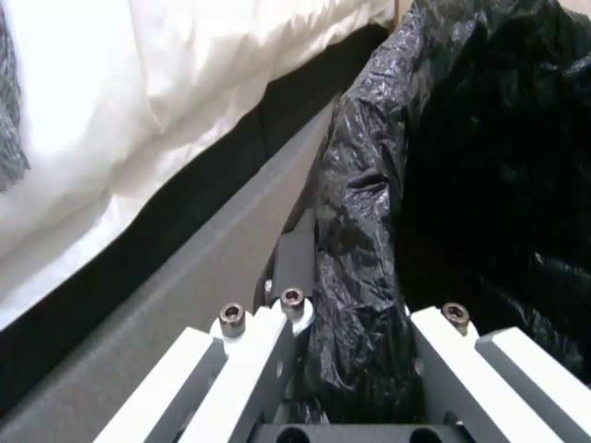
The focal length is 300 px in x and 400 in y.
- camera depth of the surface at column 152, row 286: 356 millimeters.
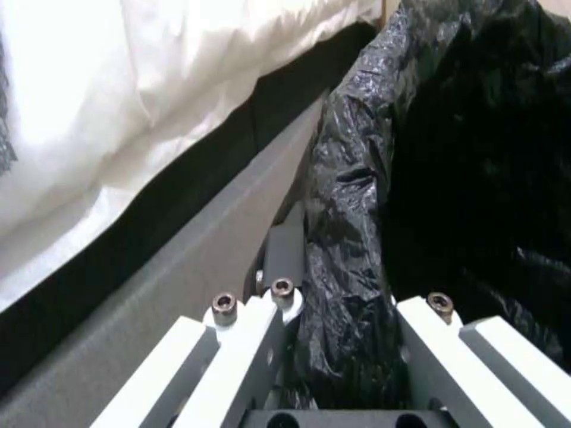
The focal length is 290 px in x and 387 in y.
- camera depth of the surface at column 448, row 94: 167 millimeters.
